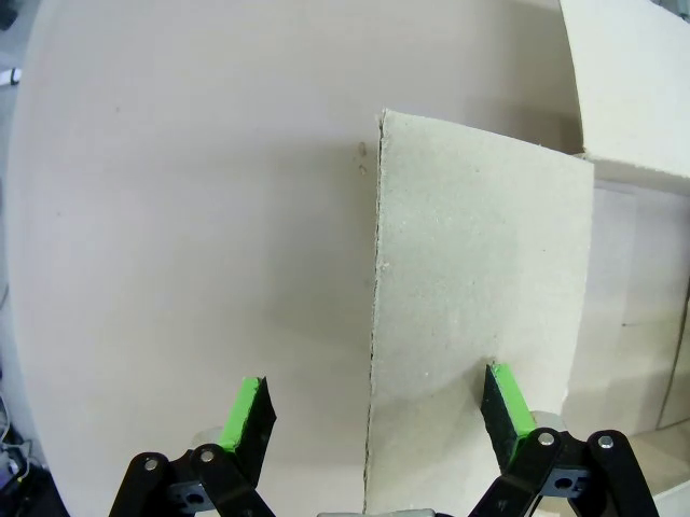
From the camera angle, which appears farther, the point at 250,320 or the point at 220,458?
the point at 250,320

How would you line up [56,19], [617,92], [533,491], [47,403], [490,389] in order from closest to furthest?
1. [533,491]
2. [490,389]
3. [617,92]
4. [56,19]
5. [47,403]

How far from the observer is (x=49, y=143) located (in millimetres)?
256

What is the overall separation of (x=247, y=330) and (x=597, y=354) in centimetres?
29.6

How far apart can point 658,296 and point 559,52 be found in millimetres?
237

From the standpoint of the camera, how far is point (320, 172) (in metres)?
0.265

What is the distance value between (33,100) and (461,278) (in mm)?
374

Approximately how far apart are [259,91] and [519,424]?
10.08 inches

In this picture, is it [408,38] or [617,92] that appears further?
[408,38]

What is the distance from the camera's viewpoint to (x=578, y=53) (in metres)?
0.168

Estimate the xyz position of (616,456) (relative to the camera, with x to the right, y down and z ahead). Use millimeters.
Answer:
(72, 51, 77)

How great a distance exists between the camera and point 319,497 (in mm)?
306

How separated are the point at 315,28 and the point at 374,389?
24.6 cm

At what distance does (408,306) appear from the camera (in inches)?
5.24

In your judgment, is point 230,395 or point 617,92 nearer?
point 617,92

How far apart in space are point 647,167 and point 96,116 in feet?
1.270

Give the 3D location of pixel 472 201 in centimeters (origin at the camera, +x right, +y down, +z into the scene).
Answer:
(4.5, -2.2, 13.3)

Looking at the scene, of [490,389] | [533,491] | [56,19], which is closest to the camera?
[533,491]

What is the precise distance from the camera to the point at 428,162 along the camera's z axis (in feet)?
0.421

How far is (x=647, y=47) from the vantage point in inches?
6.58

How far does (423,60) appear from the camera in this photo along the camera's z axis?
25.4cm

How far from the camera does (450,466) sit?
0.493ft

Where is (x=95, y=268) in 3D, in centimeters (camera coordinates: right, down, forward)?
(-20.2, 0.3, 27.3)
